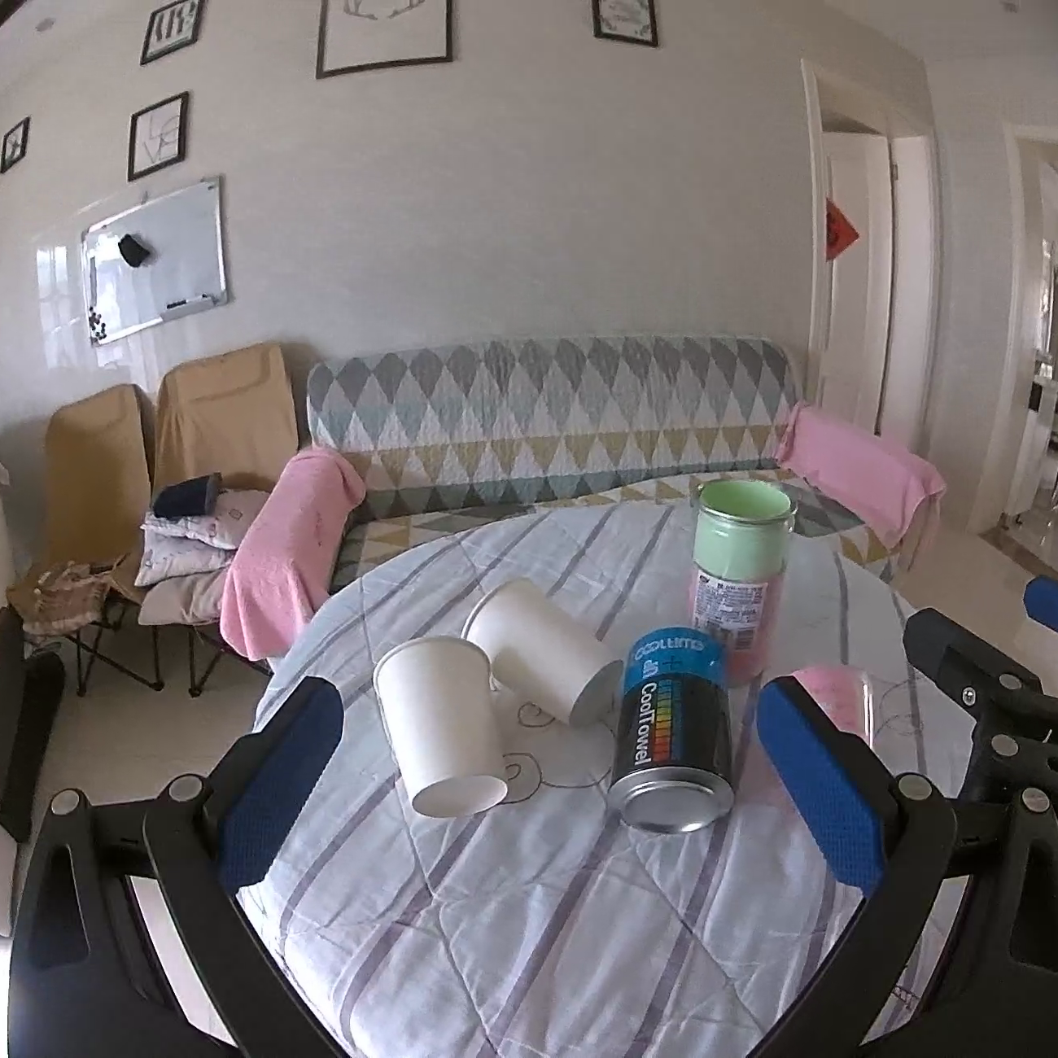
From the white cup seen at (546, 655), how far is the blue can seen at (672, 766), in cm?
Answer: 10.7cm
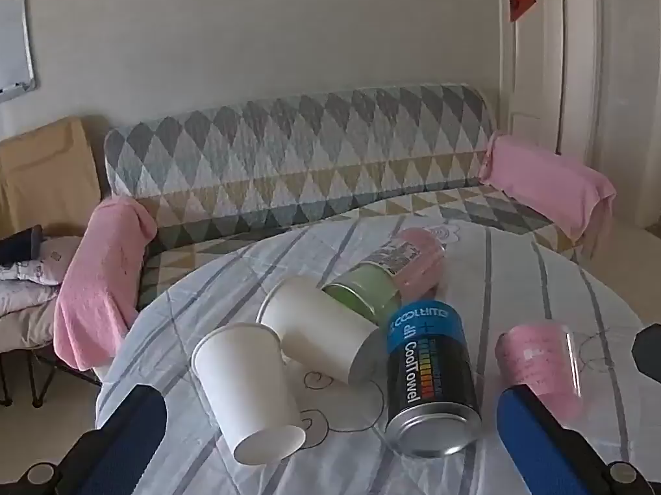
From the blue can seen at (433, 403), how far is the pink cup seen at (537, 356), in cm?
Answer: 9.3cm
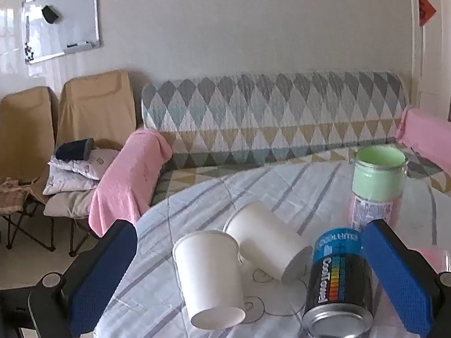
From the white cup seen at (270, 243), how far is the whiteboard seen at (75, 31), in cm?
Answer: 162.5cm
